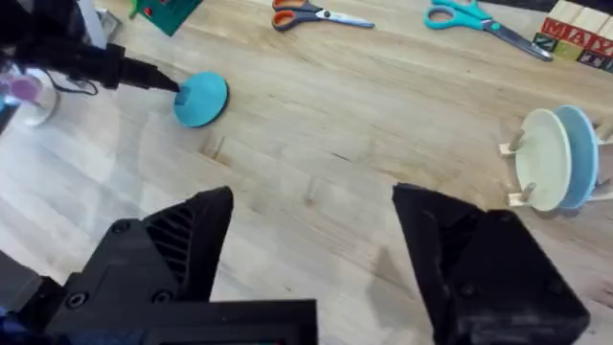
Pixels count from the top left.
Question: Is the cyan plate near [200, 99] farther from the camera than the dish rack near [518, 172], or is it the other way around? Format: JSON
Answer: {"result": "cyan plate"}

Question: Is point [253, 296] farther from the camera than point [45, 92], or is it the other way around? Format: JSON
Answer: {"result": "point [45, 92]"}

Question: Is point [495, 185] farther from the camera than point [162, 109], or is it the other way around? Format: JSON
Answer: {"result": "point [162, 109]"}

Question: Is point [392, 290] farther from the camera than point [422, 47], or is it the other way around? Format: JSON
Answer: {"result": "point [422, 47]"}

